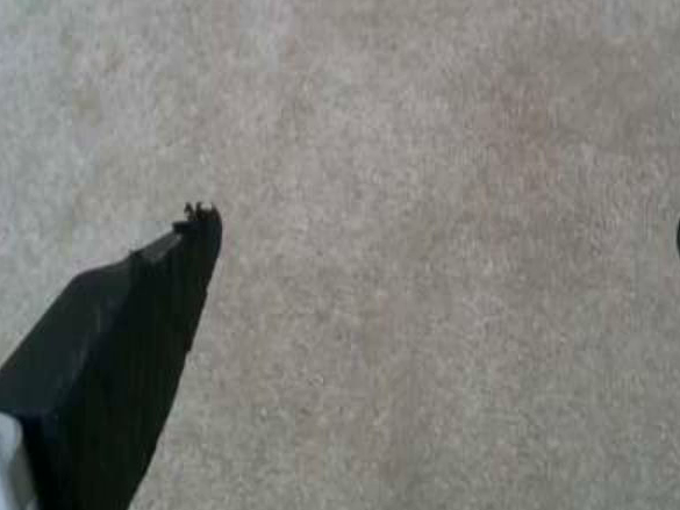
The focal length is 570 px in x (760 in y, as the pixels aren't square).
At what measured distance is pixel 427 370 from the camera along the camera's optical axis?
290 millimetres

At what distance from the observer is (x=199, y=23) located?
0.439 meters

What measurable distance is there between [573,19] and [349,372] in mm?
248

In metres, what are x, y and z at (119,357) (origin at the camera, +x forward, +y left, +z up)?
(0.086, 0.031, -0.011)

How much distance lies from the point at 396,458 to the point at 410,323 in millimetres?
55

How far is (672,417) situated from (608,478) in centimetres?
4.1

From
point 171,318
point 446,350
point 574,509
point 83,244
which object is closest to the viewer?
point 171,318

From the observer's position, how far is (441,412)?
279 millimetres

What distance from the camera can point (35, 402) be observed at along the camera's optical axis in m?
0.073

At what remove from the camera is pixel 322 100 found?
0.384 meters

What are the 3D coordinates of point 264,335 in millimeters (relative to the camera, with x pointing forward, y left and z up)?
(315, 39, -32)

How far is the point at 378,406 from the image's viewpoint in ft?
0.939

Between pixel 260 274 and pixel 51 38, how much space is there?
0.833 feet

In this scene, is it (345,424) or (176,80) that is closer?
(345,424)

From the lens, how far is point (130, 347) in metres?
0.089

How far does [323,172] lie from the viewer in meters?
0.356

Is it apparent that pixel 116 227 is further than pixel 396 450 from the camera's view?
Yes

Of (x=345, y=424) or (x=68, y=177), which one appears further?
(x=68, y=177)

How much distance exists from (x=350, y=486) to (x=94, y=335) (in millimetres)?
208

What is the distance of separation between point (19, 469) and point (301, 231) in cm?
27.2

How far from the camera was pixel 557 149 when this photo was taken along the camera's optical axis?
33.4 cm

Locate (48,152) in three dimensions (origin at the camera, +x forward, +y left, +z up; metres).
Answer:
(0.405, 0.194, 0.052)

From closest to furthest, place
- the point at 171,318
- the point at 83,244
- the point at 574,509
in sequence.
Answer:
the point at 171,318 → the point at 574,509 → the point at 83,244
